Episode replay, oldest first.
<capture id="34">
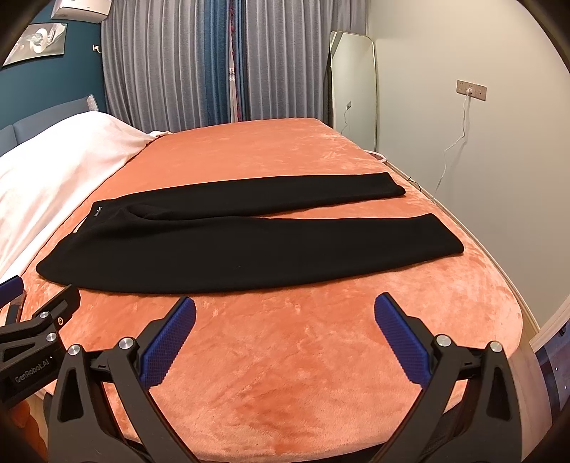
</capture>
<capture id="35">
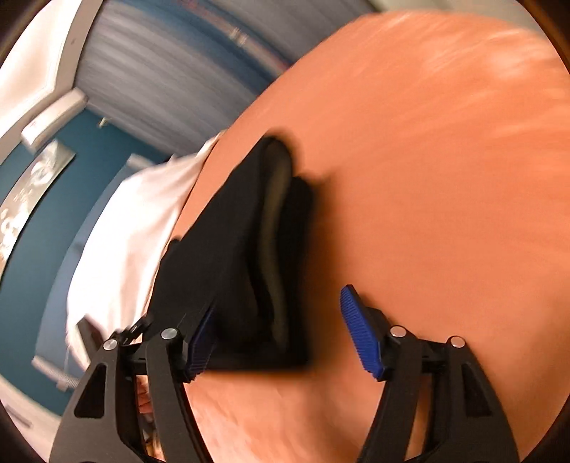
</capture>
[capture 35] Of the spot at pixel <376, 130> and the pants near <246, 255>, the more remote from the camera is the spot at pixel <376, 130>.
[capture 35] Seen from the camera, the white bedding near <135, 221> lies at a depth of 80cm.
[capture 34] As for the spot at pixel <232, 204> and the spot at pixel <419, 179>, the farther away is the spot at pixel <419, 179>.
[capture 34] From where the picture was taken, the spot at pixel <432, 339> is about 7cm away.
